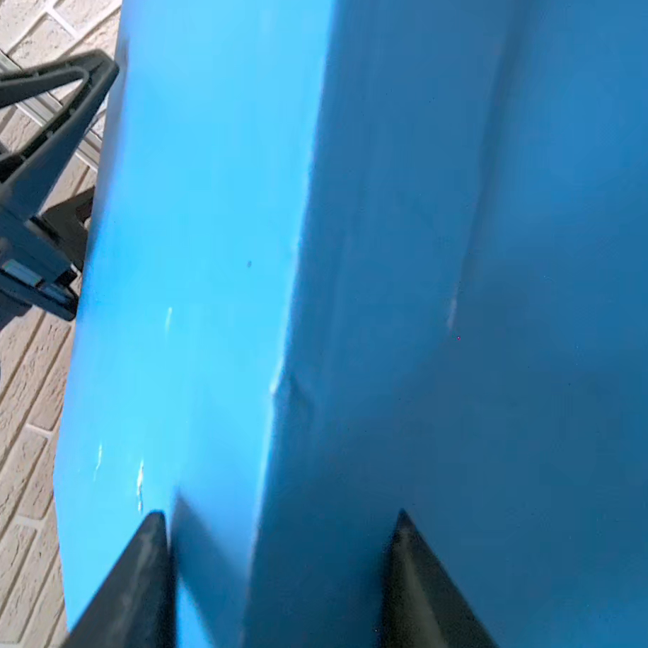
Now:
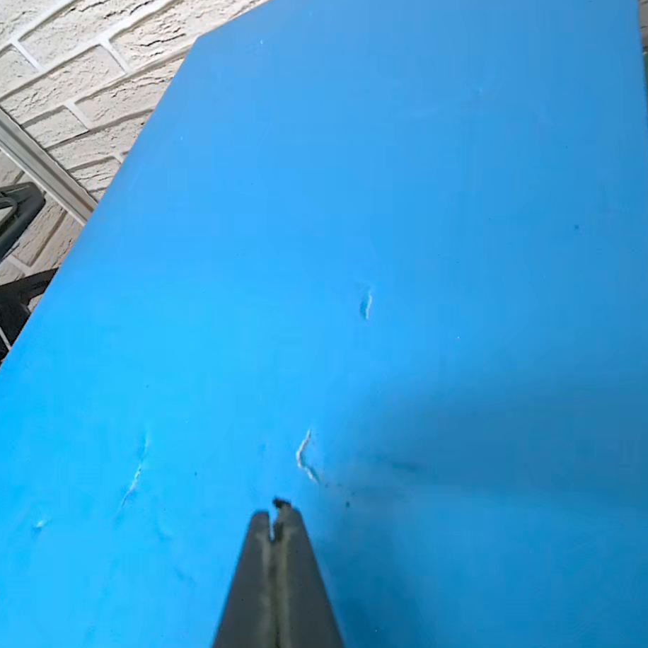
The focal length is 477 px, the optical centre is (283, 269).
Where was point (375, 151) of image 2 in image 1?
out of view
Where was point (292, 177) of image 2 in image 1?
out of view
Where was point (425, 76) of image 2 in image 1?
out of view
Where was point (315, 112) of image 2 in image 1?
out of view
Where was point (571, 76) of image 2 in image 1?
out of view
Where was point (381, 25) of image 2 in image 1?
out of view
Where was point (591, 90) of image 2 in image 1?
out of view
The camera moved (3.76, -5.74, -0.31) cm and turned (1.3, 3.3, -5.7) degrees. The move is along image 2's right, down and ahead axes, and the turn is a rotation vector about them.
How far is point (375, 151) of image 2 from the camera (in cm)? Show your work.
Match in image 1: out of view, so can't triangulate
Estimated depth: about 16.0 cm
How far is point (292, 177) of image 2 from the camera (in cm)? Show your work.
Match in image 1: out of view, so can't triangulate
Estimated depth: about 17.9 cm
